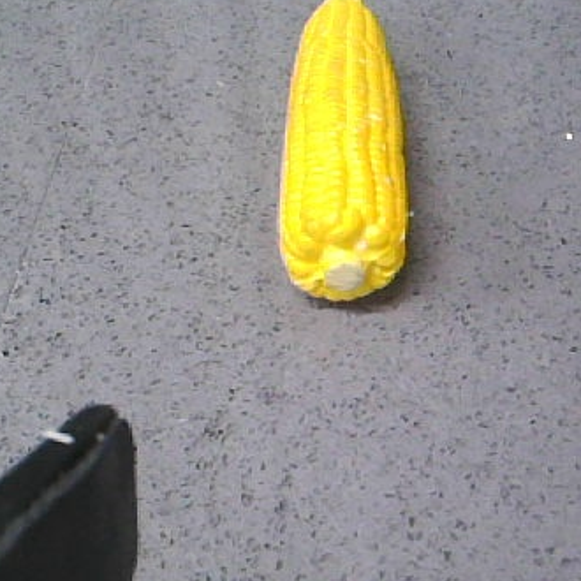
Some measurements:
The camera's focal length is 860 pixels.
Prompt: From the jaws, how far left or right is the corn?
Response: left by 7 millimeters

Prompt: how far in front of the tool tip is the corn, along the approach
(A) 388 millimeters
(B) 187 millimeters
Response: (B) 187 millimeters

